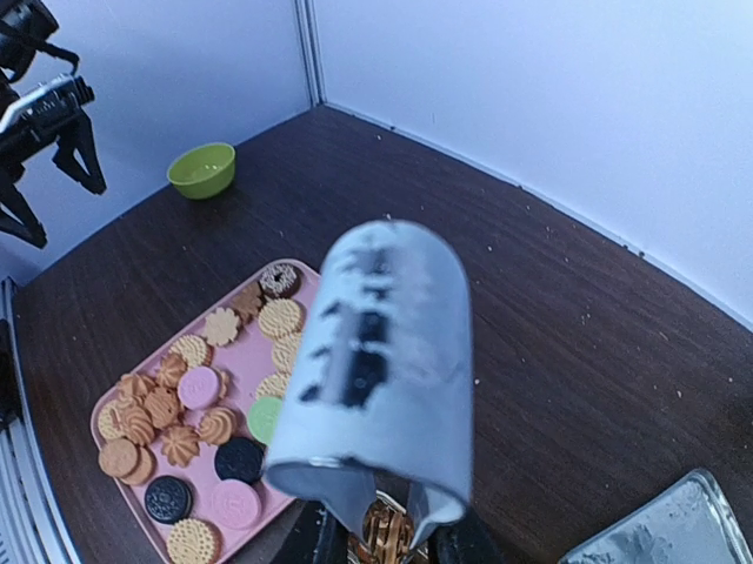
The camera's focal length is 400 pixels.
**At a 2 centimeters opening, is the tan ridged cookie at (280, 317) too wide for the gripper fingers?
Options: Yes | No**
Yes

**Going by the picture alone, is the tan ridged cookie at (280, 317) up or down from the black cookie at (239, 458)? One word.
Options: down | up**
up

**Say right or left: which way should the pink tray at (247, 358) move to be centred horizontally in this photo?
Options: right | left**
right

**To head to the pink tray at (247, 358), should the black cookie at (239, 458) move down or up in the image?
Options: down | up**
up

